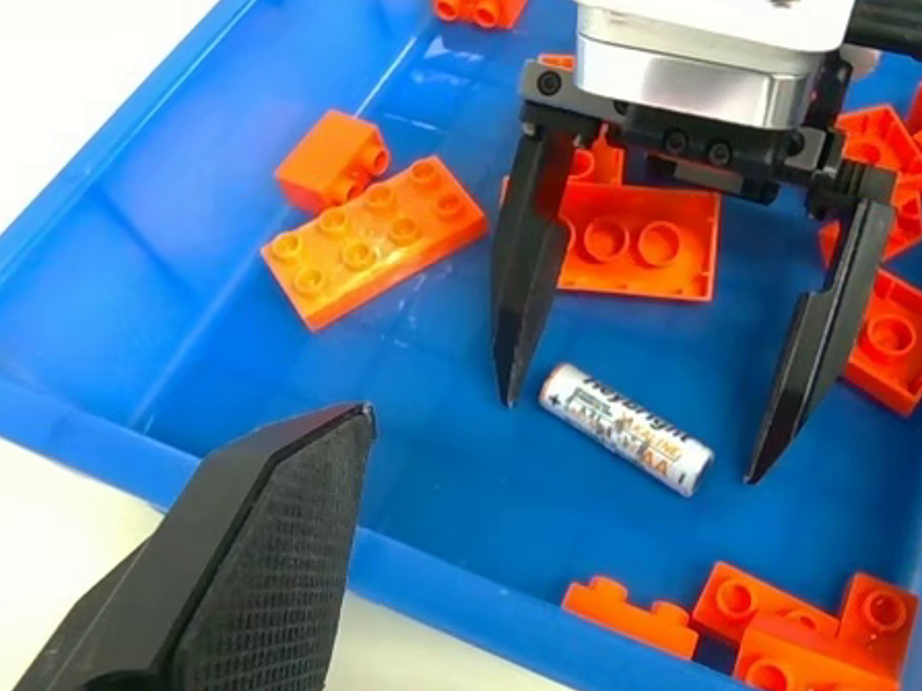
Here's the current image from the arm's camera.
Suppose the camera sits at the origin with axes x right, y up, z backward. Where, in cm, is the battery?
(1.2, -1.4, -20.0)

